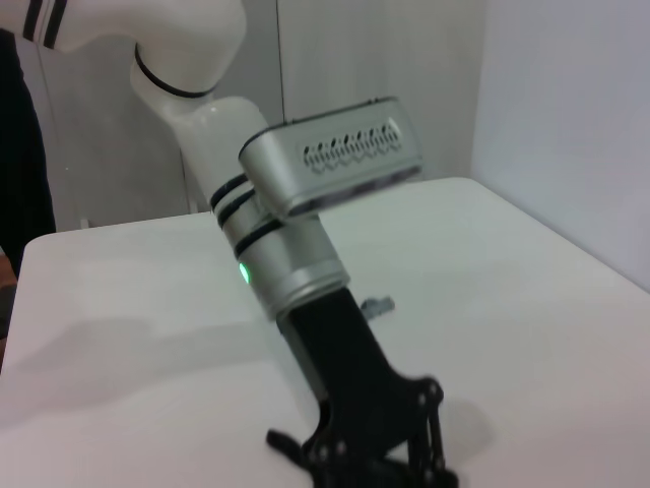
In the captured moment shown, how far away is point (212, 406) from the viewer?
467 mm

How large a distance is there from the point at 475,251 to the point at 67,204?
1574 mm

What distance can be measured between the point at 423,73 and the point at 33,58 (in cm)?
110.9

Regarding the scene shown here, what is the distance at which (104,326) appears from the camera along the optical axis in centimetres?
55.7

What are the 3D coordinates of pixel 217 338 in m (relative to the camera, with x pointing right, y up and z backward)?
(-0.100, -0.081, -0.542)

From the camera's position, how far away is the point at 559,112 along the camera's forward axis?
0.693m

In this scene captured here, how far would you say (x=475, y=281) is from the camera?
0.626 m

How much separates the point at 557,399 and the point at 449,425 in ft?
0.302

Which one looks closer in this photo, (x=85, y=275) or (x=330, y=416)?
(x=330, y=416)

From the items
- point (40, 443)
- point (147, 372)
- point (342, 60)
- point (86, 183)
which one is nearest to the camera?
point (40, 443)

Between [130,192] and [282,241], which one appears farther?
[130,192]

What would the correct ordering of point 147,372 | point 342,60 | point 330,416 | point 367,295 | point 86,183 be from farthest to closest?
point 86,183, point 342,60, point 367,295, point 147,372, point 330,416

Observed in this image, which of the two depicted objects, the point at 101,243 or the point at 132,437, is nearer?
the point at 132,437

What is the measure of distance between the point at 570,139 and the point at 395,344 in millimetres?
325

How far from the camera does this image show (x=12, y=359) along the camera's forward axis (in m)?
0.516

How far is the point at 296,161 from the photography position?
1.040ft

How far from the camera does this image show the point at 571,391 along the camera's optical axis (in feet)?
1.584

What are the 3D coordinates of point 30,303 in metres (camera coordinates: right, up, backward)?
(-0.285, -0.055, -0.590)

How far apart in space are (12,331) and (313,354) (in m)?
0.343

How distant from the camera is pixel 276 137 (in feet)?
1.043

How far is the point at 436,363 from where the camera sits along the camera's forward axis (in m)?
0.511

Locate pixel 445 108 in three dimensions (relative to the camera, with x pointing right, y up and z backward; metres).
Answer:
(0.214, 0.259, -1.160)

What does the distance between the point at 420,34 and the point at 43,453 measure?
1.020 meters
